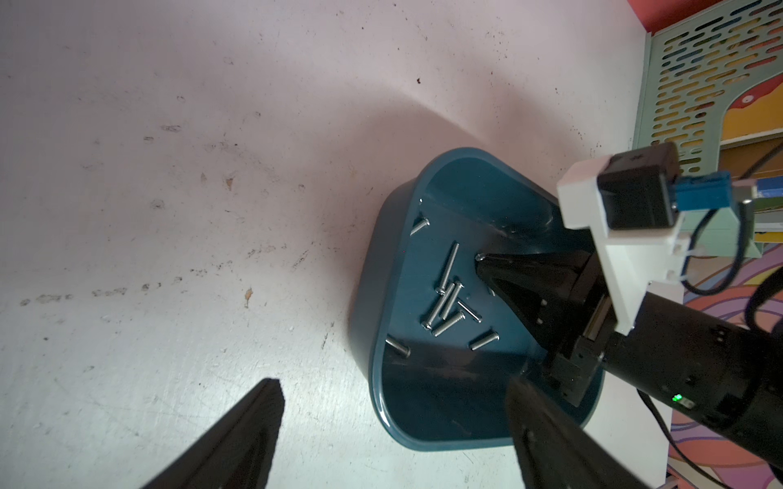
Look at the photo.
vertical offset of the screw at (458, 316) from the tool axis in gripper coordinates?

0.074 meters down

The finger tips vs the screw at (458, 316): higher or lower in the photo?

lower

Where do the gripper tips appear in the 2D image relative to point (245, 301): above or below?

below

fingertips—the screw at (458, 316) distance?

0.153 meters

